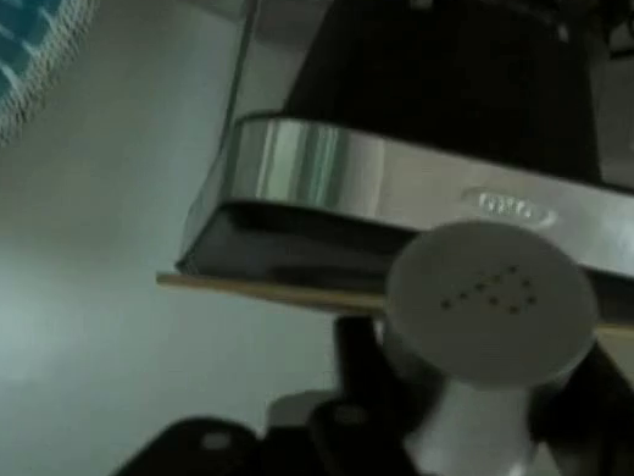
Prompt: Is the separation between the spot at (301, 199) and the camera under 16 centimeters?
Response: No

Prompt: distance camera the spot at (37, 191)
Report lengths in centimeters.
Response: 60.6 centimeters

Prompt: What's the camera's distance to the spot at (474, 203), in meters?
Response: 0.277 meters

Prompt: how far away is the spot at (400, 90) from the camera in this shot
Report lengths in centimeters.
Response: 32.2 centimeters

